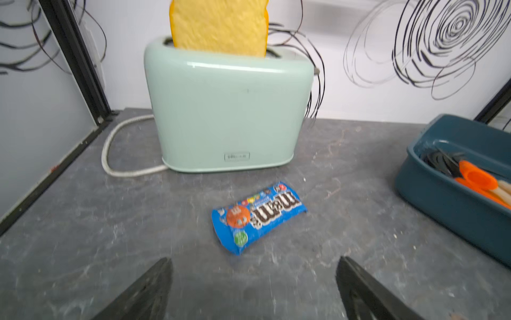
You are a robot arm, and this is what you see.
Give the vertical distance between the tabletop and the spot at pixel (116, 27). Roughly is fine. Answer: 14 cm.
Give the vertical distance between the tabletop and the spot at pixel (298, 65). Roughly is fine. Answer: 16 cm.
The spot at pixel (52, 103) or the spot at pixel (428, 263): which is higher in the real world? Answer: The spot at pixel (52, 103).
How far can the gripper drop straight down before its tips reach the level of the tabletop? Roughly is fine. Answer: 11 cm.
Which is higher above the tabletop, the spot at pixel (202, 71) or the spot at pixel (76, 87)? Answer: The spot at pixel (202, 71).
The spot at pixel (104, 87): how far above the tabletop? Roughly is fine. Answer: 3 cm.
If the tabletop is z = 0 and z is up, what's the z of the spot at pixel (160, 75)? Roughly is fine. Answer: 14 cm.
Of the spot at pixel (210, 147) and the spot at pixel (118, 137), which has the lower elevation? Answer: The spot at pixel (118, 137).
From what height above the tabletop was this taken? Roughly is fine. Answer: 21 cm.
